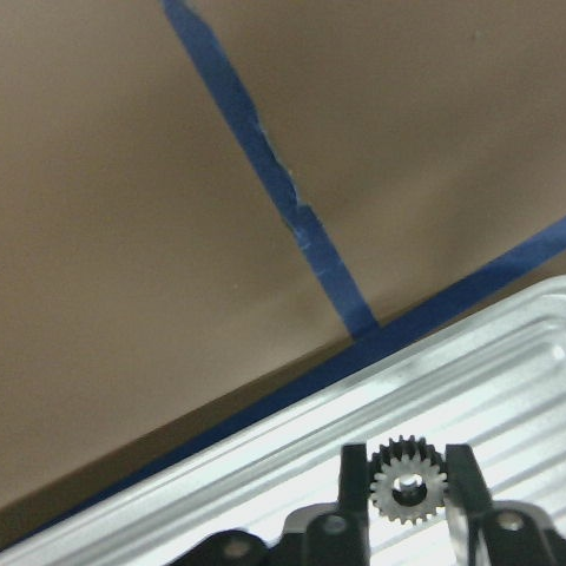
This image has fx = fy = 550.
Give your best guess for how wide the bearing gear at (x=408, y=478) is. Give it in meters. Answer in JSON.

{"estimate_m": 0.018}

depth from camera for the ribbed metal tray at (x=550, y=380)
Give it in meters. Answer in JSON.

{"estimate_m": 0.191}

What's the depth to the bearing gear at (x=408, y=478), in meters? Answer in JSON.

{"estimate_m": 0.141}

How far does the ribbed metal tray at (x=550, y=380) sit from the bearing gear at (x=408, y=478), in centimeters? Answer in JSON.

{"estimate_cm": 7.5}

